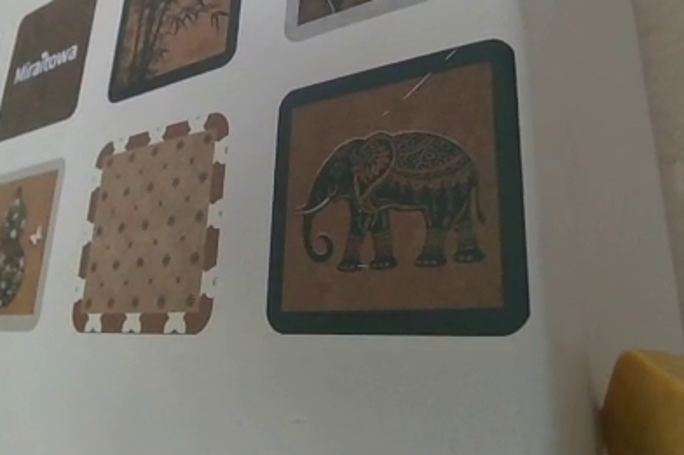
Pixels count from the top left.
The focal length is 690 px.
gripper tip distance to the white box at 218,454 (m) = 0.020
